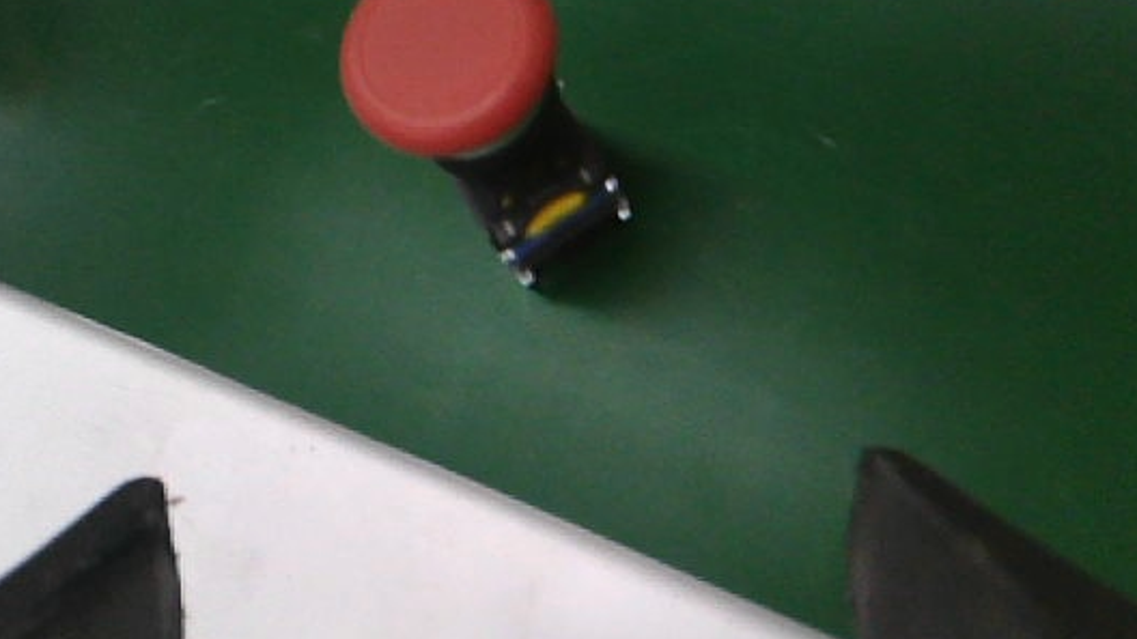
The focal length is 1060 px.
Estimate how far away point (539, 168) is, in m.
0.211
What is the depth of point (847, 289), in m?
0.221
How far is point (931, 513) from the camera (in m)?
0.097
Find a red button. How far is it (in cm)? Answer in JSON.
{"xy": [448, 50], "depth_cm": 17.4}
